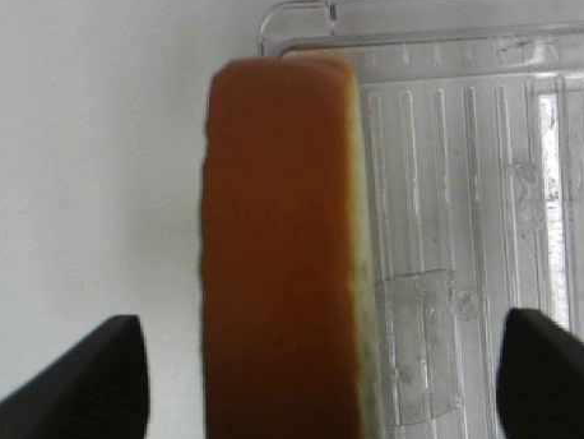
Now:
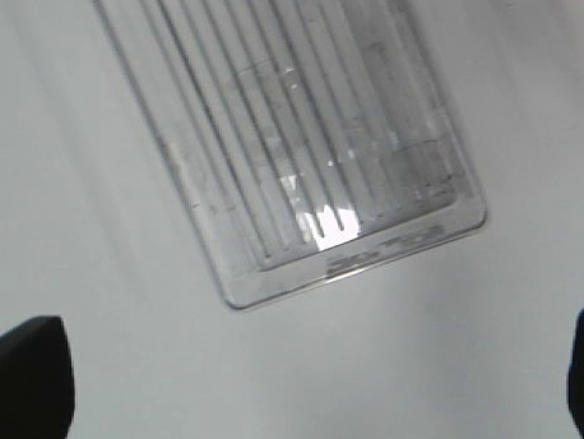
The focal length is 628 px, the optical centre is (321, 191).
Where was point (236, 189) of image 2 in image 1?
out of view
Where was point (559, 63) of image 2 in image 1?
out of view
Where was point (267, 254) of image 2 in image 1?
out of view
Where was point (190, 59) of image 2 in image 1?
hidden
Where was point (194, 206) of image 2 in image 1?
out of view
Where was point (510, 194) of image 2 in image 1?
out of view
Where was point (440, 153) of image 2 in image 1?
out of view
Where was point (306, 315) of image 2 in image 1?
out of view
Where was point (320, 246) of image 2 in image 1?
out of view
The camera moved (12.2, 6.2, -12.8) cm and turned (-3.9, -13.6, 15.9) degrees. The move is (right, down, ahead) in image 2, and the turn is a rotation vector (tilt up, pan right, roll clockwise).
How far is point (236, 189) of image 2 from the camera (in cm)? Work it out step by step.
Same point in image 1: out of view, so can't triangulate
Estimated depth ≈ 33.7 cm
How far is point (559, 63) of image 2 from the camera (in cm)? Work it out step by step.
Same point in image 1: out of view, so can't triangulate
Estimated depth ≈ 31.4 cm
